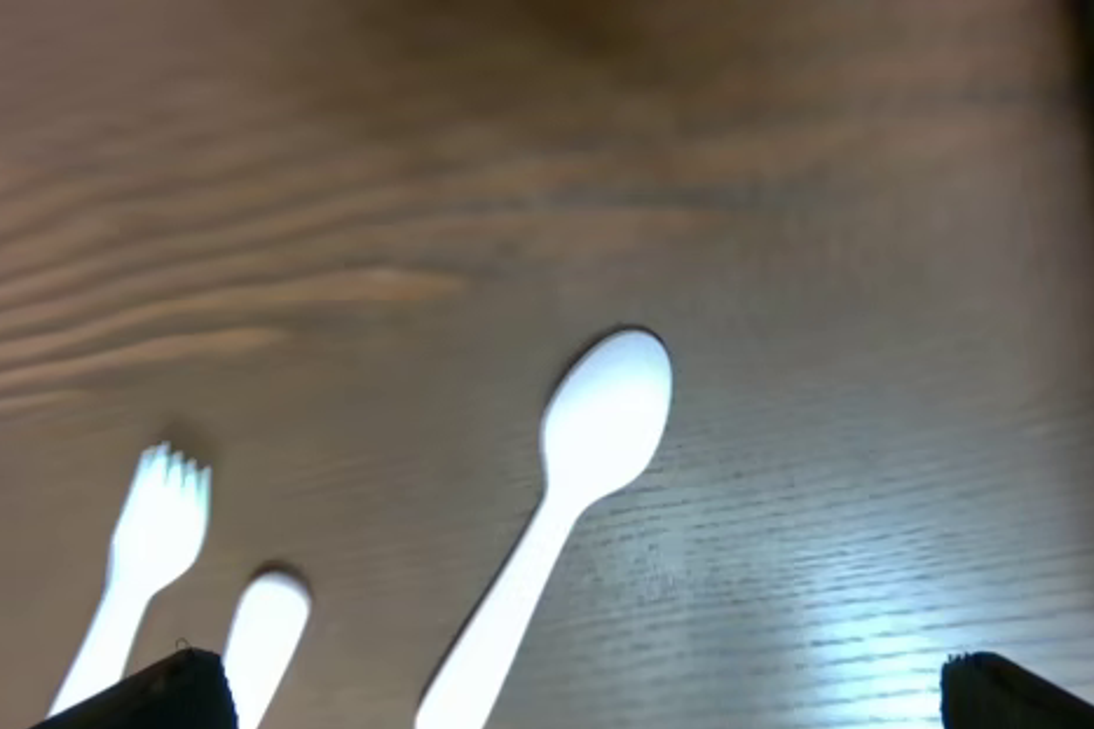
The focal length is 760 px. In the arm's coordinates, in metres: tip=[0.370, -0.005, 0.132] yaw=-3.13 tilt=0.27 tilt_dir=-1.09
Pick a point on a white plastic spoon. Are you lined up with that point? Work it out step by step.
White plastic spoon: pixel (270, 620)
Going straight down, the gripper lands at: (628, 440)
Error right in the image ~ -0.121 m
Error up in the image ~ -0.070 m
Image right, in the arm's axes = (cos(yaw), sin(yaw)) = (cos(-3.13), sin(-3.13)) = (-1.000, -0.012)
Image up, in the arm's axes = (-sin(yaw), cos(yaw)) = (0.012, -1.000)
Move = error right * image right + error up * image up = -0.121 * (-1.000, -0.012) + (-0.070) * (0.012, -1.000) = (0.120, 0.071) m
Goal = tip + move = (0.370, -0.005) + (0.120, 0.071) = (0.490, 0.066) m
Distance to move = sqrt(0.120**2 + 0.071**2) = 0.139 m
Lined up (within 0.02 m)? 0.139 >= 0.02, so no
